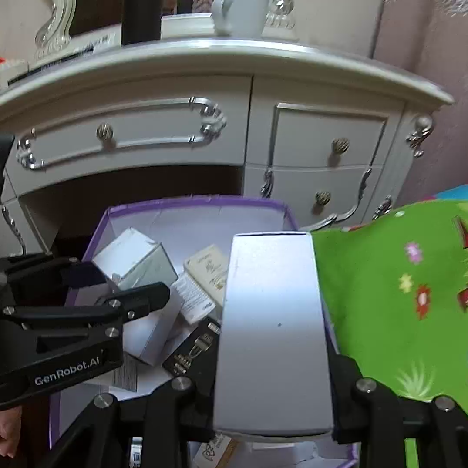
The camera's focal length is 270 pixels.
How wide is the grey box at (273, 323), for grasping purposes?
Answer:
roughly 3.5 centimetres
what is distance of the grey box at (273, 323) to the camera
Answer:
About 9.0 centimetres.
